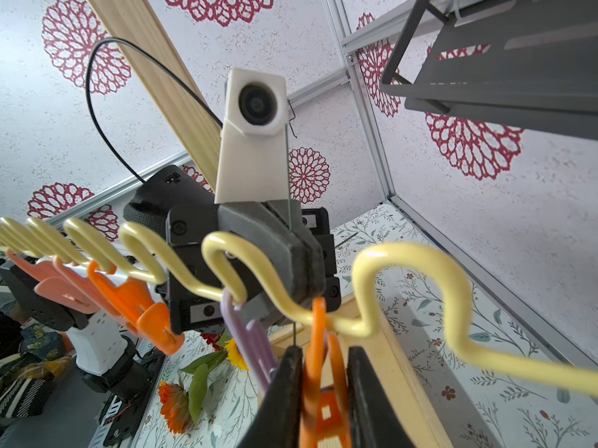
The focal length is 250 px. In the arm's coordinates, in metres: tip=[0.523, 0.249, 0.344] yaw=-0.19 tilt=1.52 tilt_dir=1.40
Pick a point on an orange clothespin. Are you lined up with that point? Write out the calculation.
Orange clothespin: pixel (318, 428)
Going straight down, the gripper lands at: (326, 362)
Gap right in the image ≈ -0.006 m
Gap up in the image ≈ -0.016 m
Image right, in the arm's axes = (cos(yaw), sin(yaw)) = (cos(-0.19), sin(-0.19)) = (0.982, -0.189)
Image up, in the arm's axes = (-sin(yaw), cos(yaw)) = (0.189, 0.982)
Move = gap right · image right + gap up · image up = -0.006 · (0.982, -0.189) + (-0.016) · (0.189, 0.982) = (-0.009, -0.015) m
New position = tip + move = (0.523, 0.249) + (-0.009, -0.015) = (0.514, 0.234) m
Distance to move = √((-0.009)² + (-0.015)²) = 0.017 m
Lined up (within 0.02 m)? 0.017 < 0.02, so yes
